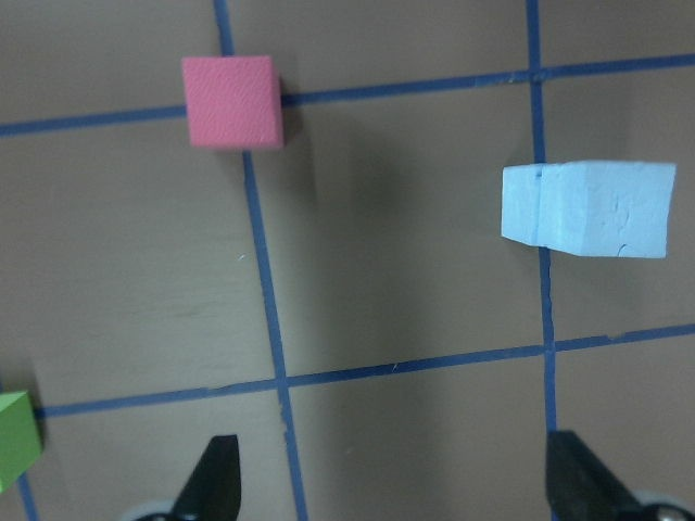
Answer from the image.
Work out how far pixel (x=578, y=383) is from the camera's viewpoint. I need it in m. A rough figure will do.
0.47 m
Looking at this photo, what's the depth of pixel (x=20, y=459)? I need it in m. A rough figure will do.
0.42 m
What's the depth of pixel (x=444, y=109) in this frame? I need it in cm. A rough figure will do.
41 cm
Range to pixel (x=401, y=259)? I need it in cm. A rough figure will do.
44 cm
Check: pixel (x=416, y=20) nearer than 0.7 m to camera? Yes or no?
yes
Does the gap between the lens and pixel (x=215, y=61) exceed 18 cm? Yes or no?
yes
